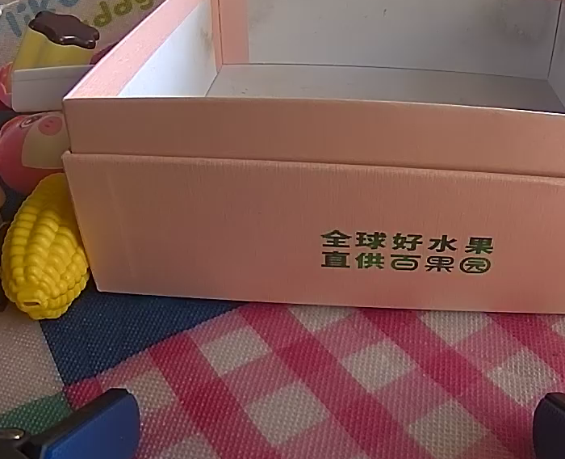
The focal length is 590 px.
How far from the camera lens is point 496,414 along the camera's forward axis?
147 mm

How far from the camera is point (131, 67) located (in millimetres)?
201

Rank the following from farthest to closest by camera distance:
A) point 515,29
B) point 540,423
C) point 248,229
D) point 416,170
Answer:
point 515,29 > point 248,229 > point 416,170 > point 540,423

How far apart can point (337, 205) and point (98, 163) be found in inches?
2.68

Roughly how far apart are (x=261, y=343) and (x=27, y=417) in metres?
0.071

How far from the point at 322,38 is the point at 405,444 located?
0.243 m

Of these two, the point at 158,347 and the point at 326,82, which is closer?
the point at 158,347

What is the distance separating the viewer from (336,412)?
15.1 centimetres

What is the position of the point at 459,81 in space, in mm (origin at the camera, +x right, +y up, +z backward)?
(96, 82, -316)

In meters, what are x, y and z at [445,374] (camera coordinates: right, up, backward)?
(0.045, -0.040, -0.159)

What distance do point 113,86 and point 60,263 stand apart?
0.190ft

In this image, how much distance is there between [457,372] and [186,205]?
8.9cm

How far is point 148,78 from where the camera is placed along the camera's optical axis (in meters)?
0.220

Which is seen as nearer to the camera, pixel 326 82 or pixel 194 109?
pixel 194 109

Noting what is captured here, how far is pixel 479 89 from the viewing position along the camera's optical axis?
0.309 metres

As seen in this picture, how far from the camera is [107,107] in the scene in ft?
0.512

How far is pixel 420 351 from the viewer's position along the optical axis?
0.546 feet

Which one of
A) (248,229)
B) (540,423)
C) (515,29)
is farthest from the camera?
(515,29)

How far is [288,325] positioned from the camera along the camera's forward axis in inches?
7.01

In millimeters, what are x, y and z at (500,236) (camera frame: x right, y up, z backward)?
(59, -2, -158)

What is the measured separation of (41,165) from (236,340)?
10.5 cm

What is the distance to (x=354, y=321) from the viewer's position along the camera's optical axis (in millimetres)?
177

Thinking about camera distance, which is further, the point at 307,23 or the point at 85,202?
the point at 307,23
